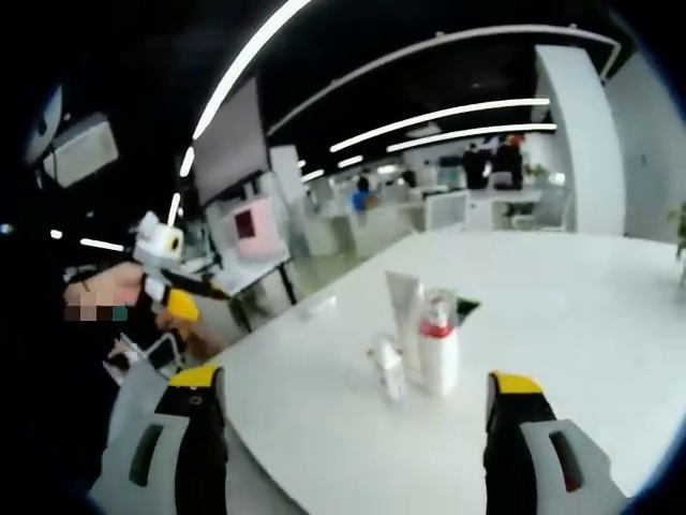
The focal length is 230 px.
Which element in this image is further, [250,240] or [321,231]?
[321,231]

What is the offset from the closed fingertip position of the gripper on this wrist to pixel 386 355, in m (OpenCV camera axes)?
(0.025, 0.052, 0.137)

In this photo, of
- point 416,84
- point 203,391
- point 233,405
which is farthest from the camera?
point 416,84

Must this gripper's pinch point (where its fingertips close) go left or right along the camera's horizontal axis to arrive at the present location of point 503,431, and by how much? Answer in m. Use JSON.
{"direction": "right", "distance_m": 0.039}

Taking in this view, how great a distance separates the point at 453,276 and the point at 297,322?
47.3 cm

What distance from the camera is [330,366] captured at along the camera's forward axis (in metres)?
0.410

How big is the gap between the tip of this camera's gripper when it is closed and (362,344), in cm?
34.0

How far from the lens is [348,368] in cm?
39.2

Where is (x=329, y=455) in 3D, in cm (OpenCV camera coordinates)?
(-3.6, 24.9, 22.6)

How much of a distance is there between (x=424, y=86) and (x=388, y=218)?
2.664m

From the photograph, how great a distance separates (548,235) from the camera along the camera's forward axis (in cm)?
72.1

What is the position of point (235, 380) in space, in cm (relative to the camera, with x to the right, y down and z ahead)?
(-26.8, 24.7, 40.5)

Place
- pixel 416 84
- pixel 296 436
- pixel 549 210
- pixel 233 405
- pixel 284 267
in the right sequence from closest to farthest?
pixel 296 436 < pixel 233 405 < pixel 284 267 < pixel 549 210 < pixel 416 84

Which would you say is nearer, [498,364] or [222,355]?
[498,364]

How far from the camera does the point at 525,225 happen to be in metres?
1.729

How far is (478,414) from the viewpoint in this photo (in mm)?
228

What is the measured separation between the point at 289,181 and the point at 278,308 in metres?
3.204

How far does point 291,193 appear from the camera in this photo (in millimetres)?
4387

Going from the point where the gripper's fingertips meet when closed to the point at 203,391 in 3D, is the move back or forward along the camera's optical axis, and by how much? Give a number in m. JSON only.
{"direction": "back", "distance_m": 0.058}

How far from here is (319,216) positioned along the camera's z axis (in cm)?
378.6

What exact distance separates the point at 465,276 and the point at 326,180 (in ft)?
15.333

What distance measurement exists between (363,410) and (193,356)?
165.7 cm

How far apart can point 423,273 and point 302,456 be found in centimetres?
61.4

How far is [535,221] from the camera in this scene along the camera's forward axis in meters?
1.635

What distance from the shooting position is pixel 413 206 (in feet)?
8.482

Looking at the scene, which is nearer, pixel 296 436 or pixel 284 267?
pixel 296 436

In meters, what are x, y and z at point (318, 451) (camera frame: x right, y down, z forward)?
(-0.052, 0.250, 0.234)
